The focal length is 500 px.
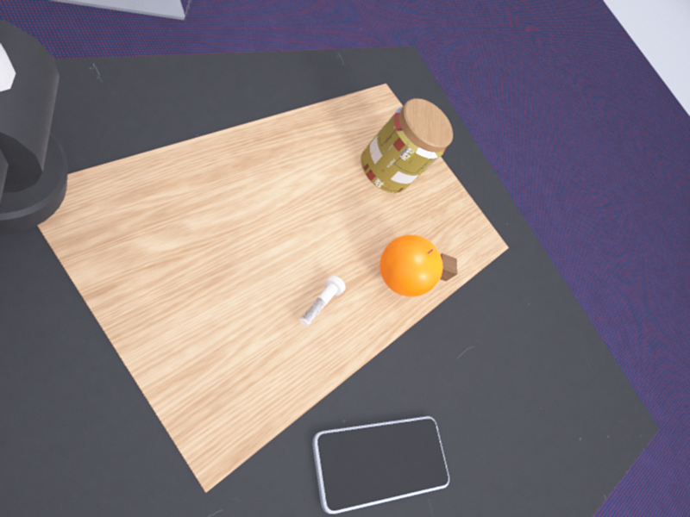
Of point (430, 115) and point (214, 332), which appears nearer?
point (214, 332)

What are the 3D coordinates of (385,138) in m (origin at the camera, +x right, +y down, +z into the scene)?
(0.053, -0.154, 0.643)

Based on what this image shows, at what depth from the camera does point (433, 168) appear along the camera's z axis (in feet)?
2.543

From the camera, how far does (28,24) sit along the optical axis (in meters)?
1.582

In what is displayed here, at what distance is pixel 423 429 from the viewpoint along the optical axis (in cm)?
55.6

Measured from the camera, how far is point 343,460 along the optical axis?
0.497 m

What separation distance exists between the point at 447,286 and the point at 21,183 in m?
0.495

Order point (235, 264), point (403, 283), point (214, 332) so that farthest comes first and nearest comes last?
point (403, 283)
point (235, 264)
point (214, 332)

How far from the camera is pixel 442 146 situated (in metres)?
0.624

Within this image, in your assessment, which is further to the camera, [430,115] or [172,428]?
[430,115]

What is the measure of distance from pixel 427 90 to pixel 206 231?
505 millimetres

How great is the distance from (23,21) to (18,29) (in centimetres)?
153.7

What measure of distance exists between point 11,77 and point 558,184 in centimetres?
271.4

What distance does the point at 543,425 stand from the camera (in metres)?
0.655

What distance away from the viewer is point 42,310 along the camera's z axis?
0.435 metres

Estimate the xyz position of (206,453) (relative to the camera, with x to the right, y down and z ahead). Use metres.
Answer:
(-0.123, 0.174, 0.447)

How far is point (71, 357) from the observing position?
0.430 m

